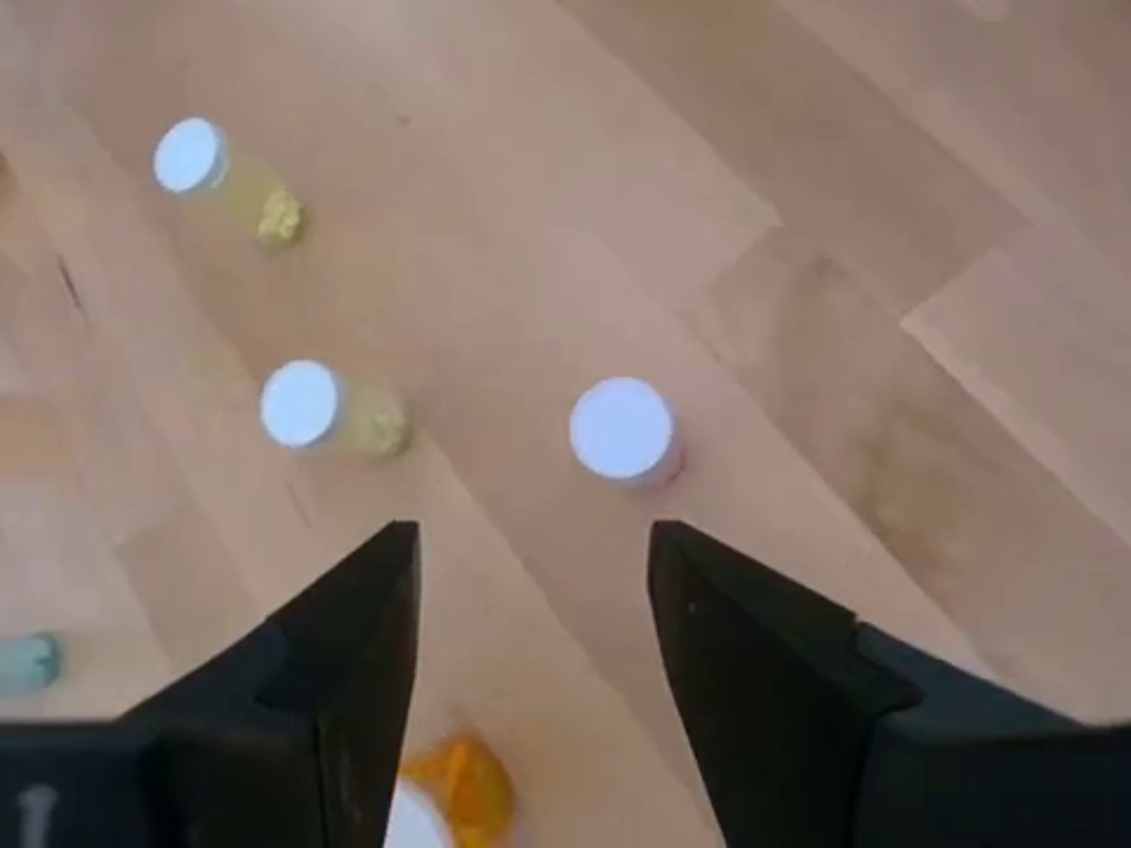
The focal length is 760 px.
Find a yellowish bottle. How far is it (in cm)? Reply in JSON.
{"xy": [206, 173], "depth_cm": 25.7}
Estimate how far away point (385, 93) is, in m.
0.31
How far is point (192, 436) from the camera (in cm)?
31.7
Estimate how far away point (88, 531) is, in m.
0.33
